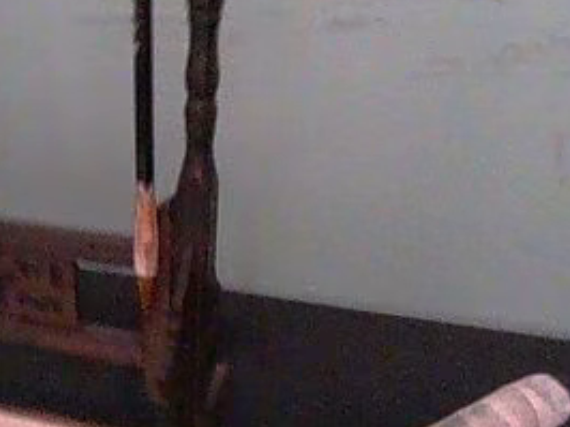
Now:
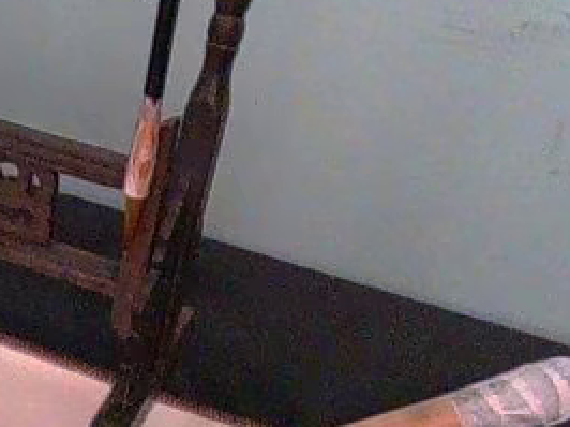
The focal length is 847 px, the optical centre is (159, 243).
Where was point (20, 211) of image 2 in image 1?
[48, 300]
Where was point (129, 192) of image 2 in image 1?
[139, 270]
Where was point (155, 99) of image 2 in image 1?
[148, 185]
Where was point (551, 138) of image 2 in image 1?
[551, 149]
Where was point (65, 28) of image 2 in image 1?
[77, 119]
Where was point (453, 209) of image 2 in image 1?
[470, 231]
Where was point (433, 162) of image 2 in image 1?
[442, 189]
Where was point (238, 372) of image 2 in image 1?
[279, 420]
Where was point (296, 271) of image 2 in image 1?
[329, 312]
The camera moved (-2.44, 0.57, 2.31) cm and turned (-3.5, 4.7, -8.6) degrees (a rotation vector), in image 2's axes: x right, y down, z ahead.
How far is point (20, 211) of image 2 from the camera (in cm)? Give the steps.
Match in image 1: (48, 300)
Lens distortion: small
With the camera's turn undone = (48, 300) rotated by (3.5, -4.7, 8.6) degrees = (-27, 226)
Shift in x = -27 - 20 = -47 px
Pixels from centre = -27 - 159 = -186 px
Depth = (focal length × move right - pixels from centre × move ahead) / shift = (847 × (-2.44) - (-186) × 2.31) / (-47) = (-2066.68 - (-429.66)) / (-47) = -1637.02 / (-47) = 34.8 cm
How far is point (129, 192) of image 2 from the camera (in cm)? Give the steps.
Match in image 1: (139, 270)
Lens distortion: small
With the camera's turn undone = (139, 270) rotated by (3.5, -4.7, 8.6) degrees = (69, 210)
Shift in x = 69 - 129 = -60 px
Pixels from centre = 69 - 159 = -90 px
Depth = (focal length × move right - pixels from centre × move ahead) / shift = (847 × (-2.44) - (-90) × 2.31) / (-60) = (-2066.68 - (-207.9)) / (-60) = -1858.78 / (-60) = 31.0 cm
